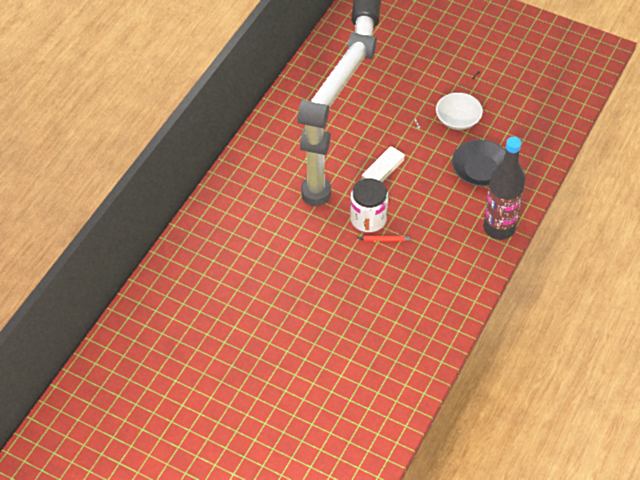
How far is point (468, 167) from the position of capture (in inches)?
127.03

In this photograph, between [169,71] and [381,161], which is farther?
[169,71]

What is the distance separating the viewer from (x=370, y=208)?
304.9cm

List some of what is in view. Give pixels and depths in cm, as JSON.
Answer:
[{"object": "jar", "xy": [369, 205], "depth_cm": 303.8}, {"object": "bowl", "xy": [459, 111], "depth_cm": 333.0}]

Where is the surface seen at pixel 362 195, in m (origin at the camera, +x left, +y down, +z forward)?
(-0.096, -0.100, 3.050)

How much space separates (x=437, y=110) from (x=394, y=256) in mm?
425

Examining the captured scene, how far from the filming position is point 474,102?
331.4 centimetres

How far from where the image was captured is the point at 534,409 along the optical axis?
376.6 centimetres

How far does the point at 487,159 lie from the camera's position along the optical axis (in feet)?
10.63

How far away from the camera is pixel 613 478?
3642mm

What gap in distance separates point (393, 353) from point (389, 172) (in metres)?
0.49

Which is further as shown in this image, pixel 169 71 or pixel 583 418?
pixel 169 71

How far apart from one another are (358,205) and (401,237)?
130mm

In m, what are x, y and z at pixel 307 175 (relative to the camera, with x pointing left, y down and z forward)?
(0.029, -0.148, 3.114)

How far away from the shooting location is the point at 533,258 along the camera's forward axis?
13.340 feet

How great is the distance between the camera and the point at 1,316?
395.5cm

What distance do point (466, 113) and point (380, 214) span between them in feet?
1.38

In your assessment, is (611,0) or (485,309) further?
(611,0)
